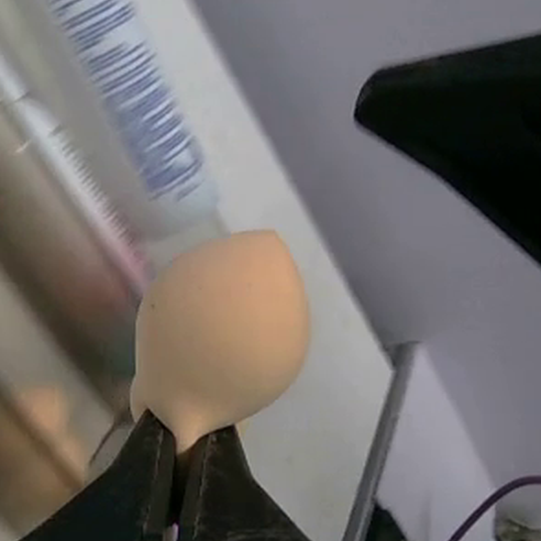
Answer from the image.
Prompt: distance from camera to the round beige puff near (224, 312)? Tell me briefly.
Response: Looks like 12.1 centimeters.

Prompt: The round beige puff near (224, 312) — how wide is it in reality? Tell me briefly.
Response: Somewhere near 3.4 centimeters.

